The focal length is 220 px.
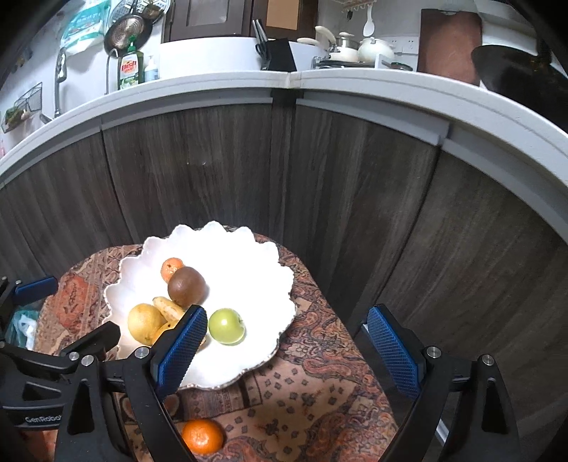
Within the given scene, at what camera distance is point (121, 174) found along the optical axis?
37.3 cm

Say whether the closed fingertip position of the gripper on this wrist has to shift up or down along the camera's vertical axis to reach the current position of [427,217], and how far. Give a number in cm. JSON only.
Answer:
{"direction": "up", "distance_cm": 6.8}

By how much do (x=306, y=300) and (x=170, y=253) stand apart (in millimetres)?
247

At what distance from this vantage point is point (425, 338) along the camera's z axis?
0.799 ft

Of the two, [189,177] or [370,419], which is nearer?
[370,419]

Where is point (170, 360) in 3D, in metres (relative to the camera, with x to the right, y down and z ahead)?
(-0.046, 0.046, 0.069)

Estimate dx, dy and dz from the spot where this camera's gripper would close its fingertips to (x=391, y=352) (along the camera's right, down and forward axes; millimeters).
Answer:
(44, 10, -50)

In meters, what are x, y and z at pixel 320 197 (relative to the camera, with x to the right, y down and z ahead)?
(0.065, -0.093, 0.427)

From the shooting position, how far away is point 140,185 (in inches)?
16.25

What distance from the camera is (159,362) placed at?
64mm

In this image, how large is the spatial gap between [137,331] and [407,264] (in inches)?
14.45

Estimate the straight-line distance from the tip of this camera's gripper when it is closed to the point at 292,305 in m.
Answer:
0.133

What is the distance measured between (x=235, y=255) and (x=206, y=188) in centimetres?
23.0

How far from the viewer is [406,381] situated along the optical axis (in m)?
0.063

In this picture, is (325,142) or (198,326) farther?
(325,142)

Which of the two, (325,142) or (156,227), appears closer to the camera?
(325,142)

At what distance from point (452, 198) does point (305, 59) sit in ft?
3.293

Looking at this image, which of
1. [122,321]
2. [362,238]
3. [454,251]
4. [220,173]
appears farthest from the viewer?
[220,173]

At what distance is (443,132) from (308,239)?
1.259ft

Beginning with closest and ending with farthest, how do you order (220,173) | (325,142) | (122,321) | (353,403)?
1. (353,403)
2. (122,321)
3. (325,142)
4. (220,173)

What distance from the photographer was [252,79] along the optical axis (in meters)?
0.360

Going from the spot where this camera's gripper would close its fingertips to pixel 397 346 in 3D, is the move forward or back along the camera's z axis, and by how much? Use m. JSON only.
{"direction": "back", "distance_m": 0.055}

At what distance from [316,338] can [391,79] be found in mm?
349

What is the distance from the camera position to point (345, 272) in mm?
400

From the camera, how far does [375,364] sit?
1.137ft

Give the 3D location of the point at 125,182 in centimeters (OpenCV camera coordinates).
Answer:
(-37.1, -14.2, 38.9)

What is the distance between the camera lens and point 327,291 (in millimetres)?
479
